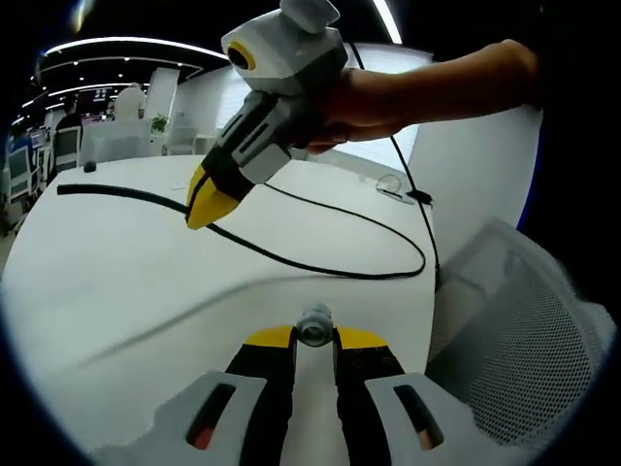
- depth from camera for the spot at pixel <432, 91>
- 11.2 cm
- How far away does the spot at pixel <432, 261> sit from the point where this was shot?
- 42.7 cm
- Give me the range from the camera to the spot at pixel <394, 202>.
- 105.1 cm
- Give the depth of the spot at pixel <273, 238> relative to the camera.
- 33.8 cm
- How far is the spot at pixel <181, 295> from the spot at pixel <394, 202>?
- 107.7 cm
